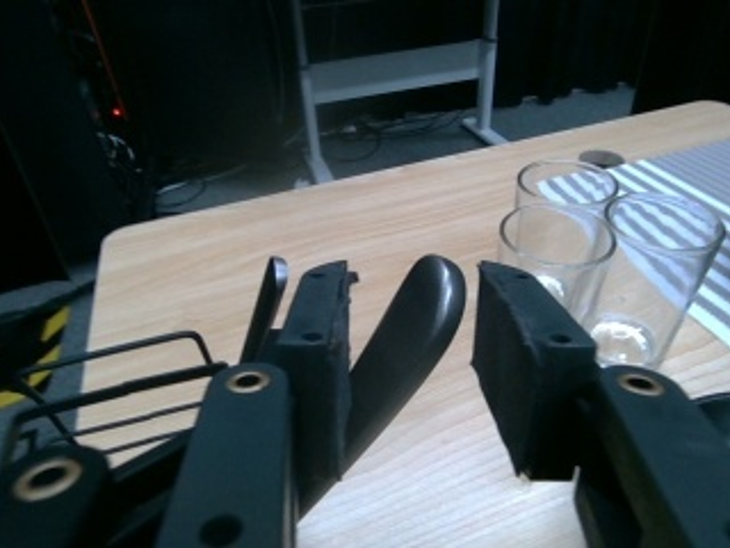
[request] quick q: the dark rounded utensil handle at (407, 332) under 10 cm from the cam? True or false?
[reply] true
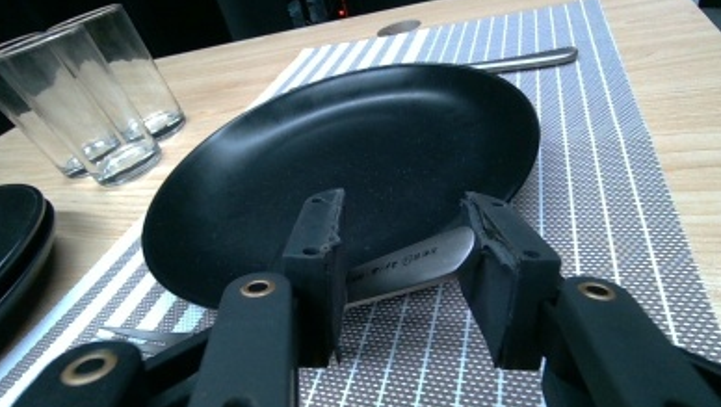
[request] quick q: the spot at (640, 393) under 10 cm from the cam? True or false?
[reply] true
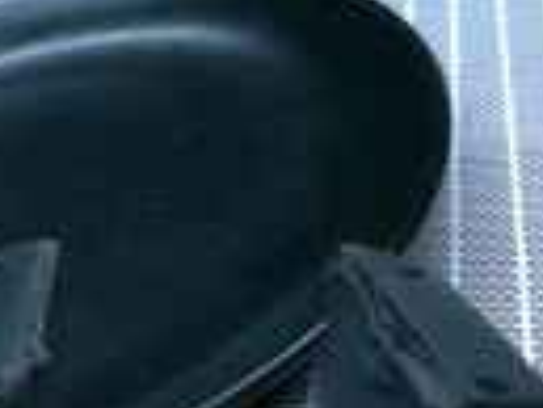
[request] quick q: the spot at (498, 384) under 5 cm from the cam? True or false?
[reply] false
